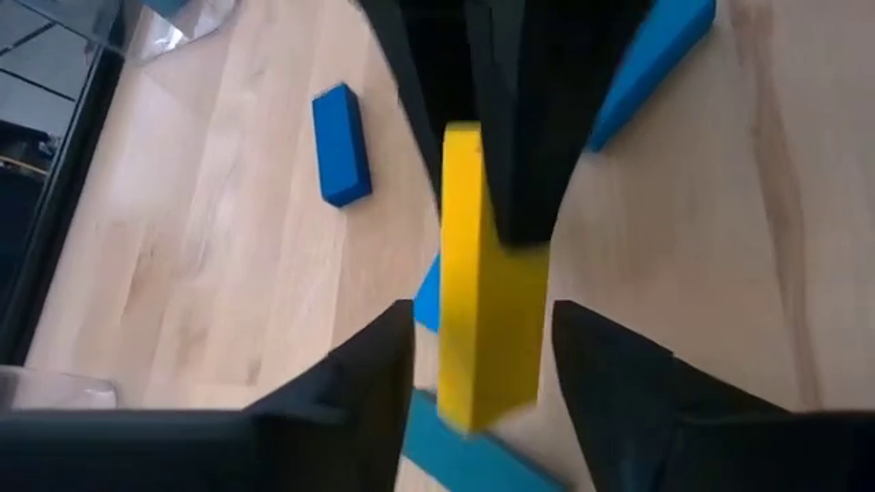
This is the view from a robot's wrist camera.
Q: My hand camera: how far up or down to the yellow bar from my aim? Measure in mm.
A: 13 mm up.
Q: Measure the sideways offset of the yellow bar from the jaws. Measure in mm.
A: 3 mm right.
